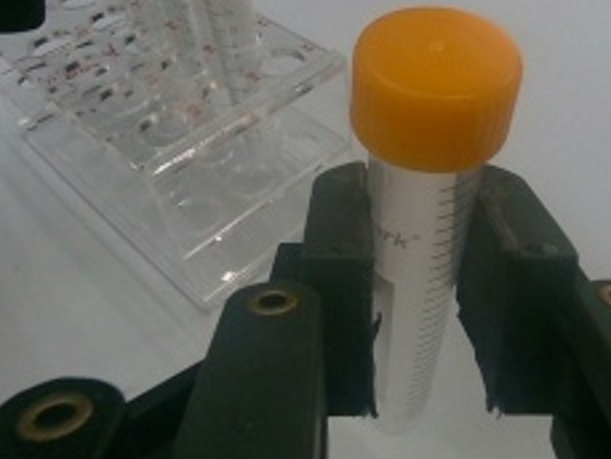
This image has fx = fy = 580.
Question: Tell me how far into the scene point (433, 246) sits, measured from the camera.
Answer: ~84mm.

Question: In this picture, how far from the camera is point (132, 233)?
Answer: ~251mm.

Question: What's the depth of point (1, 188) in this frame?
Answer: ~278mm.

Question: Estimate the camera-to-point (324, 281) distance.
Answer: ~77mm.

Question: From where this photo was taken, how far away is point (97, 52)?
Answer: ~221mm.

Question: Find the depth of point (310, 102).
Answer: ~297mm.

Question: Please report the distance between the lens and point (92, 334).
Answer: ~222mm.

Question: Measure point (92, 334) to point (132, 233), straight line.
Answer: ~47mm.

